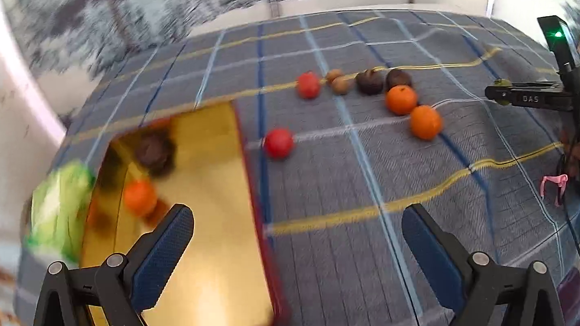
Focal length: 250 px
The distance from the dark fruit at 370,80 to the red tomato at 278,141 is 0.15 m.
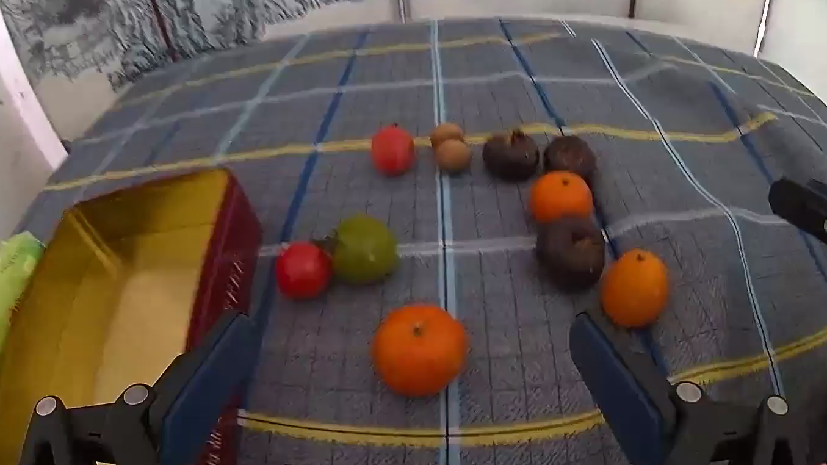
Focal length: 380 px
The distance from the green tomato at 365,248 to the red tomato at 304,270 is 0.04 m.
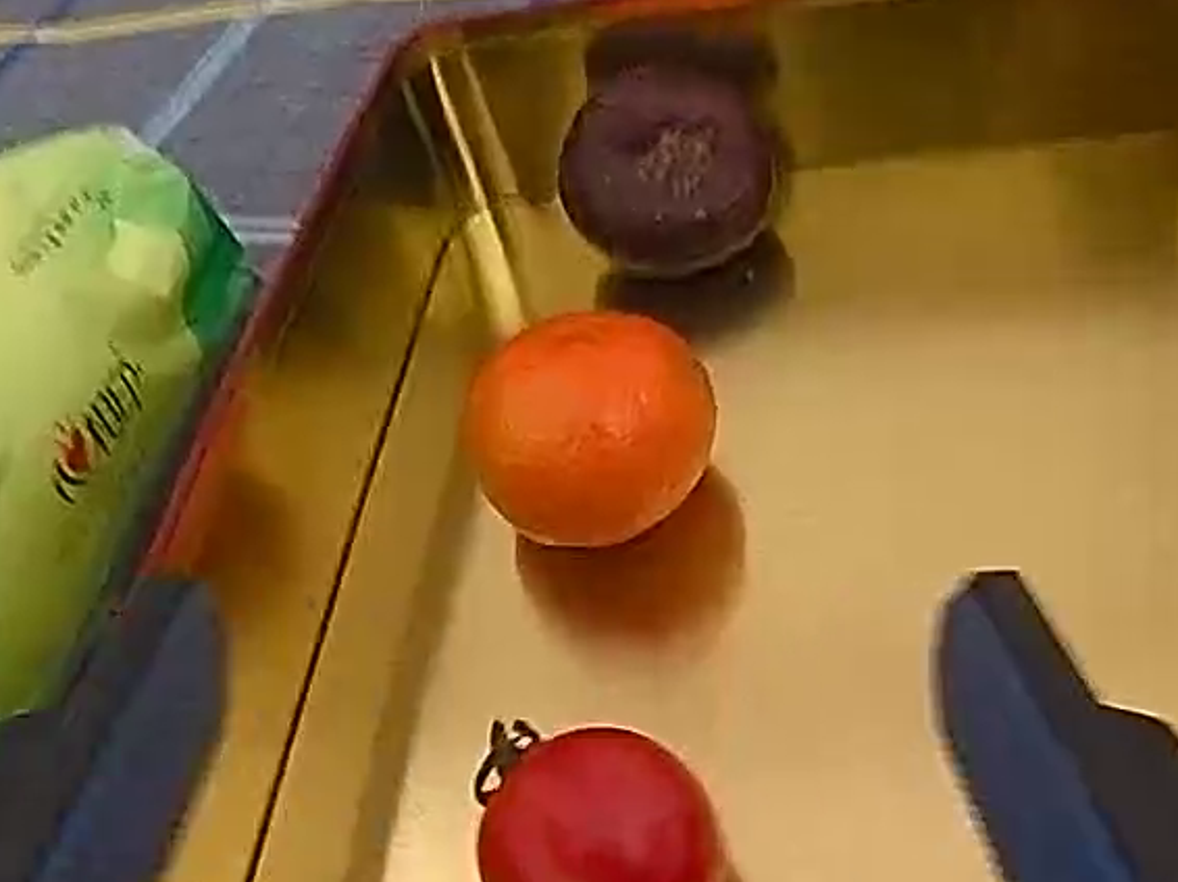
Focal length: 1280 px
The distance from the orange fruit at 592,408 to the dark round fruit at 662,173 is 0.06 m.
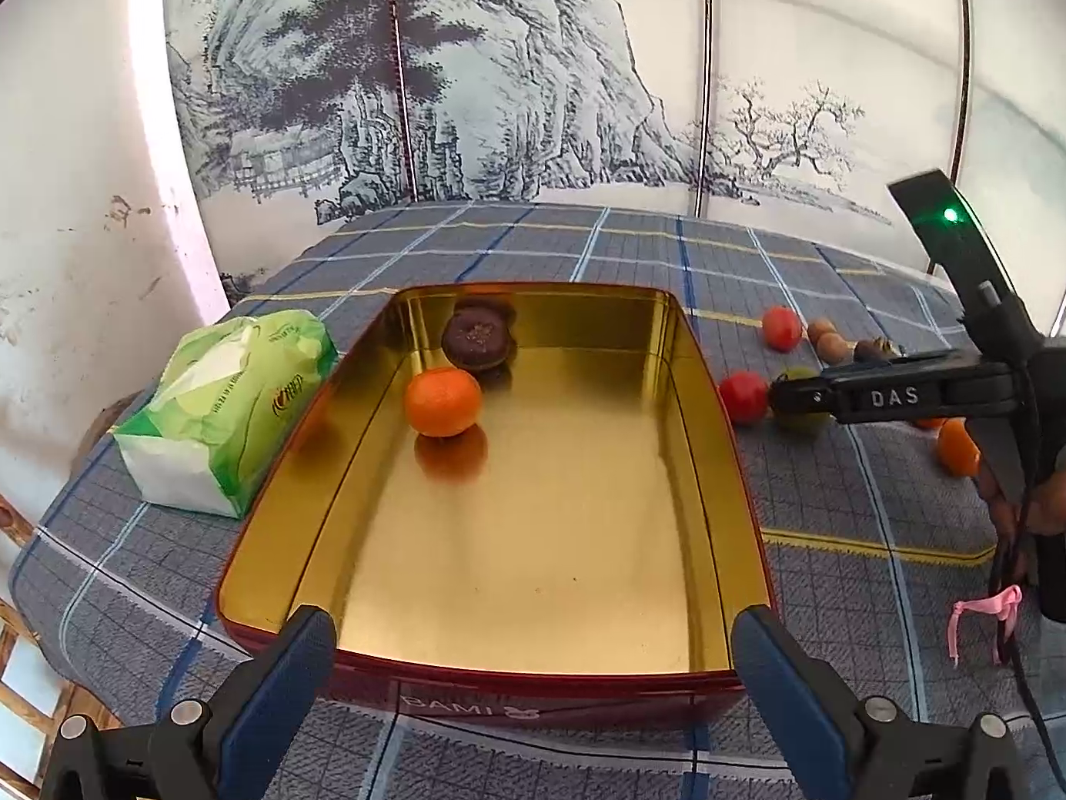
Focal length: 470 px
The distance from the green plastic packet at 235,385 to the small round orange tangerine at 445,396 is 0.11 m.
